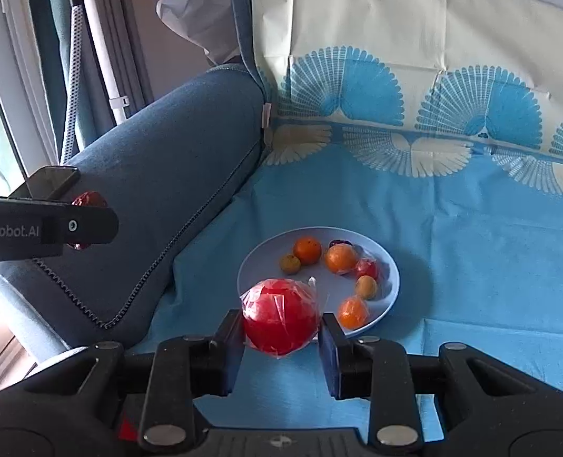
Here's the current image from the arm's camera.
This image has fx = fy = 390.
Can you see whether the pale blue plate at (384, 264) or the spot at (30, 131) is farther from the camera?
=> The spot at (30, 131).
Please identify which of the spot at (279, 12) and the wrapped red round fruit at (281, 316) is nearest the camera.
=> The wrapped red round fruit at (281, 316).
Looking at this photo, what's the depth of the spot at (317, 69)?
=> 75.2 centimeters.
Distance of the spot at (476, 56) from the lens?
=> 64.3 centimeters.
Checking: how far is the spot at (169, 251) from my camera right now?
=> 51.7 centimeters.
